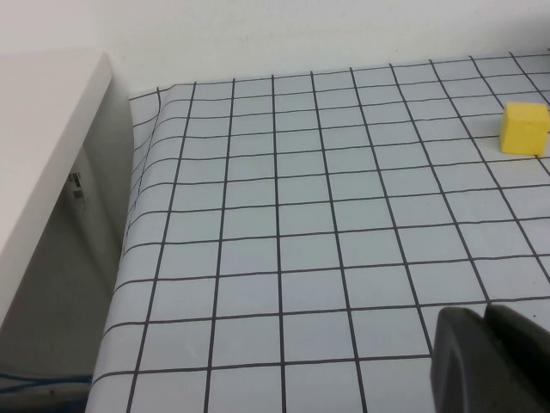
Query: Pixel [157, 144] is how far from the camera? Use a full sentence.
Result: The z-distance from the camera to pixel [157, 144] is 0.612 m.
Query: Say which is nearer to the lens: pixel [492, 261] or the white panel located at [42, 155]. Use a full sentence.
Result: The nearer to the camera, of pixel [492, 261] and the white panel located at [42, 155], is pixel [492, 261].
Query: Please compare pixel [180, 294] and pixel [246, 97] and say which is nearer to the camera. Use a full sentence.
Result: Comparing pixel [180, 294] with pixel [246, 97], the nearer to the camera is pixel [180, 294].
